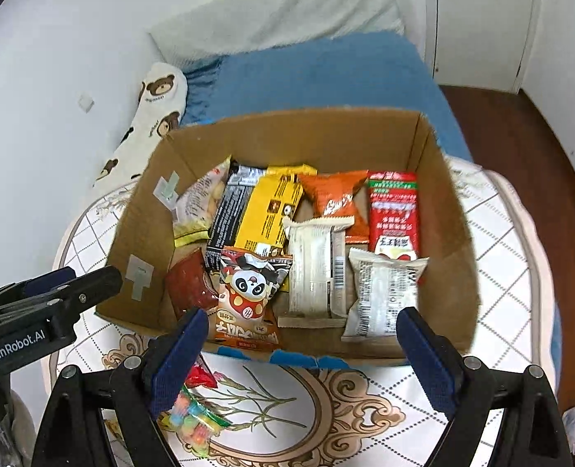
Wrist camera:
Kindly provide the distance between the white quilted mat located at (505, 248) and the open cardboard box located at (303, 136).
29.7cm.

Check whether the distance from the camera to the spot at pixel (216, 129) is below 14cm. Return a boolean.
False

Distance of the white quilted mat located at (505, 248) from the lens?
23.6cm.

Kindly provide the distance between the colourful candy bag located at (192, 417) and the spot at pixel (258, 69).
138.0cm.

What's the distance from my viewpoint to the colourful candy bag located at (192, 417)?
23.6cm.

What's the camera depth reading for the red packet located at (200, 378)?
24.8cm.

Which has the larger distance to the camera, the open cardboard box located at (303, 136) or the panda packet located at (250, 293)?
The open cardboard box.

